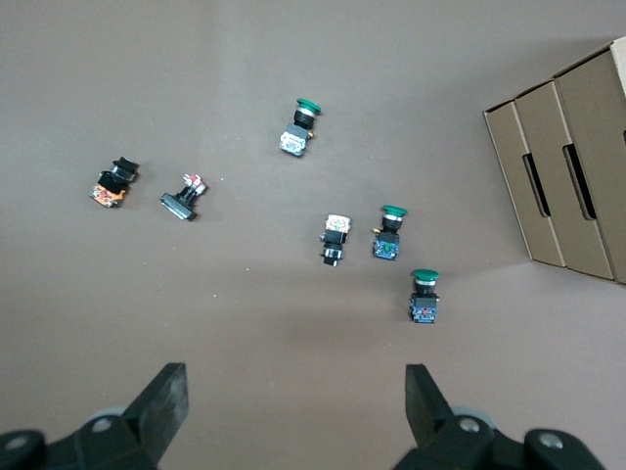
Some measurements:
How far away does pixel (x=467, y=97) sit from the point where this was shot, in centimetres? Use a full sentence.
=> From where the picture was taken, pixel (x=467, y=97) is about 56 cm away.
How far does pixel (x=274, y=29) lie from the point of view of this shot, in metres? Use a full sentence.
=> The distance from the camera to pixel (x=274, y=29) is 0.56 m.
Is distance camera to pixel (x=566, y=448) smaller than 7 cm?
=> No.
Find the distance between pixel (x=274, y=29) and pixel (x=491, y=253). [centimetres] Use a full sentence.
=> Pixel (x=274, y=29) and pixel (x=491, y=253) are 47 cm apart.
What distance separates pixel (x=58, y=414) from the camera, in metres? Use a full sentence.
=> Relative to the camera, pixel (x=58, y=414) sits at a depth of 0.62 m.
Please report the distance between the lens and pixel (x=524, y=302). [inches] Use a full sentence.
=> From the viewpoint of this photo, pixel (x=524, y=302) is 23 in away.
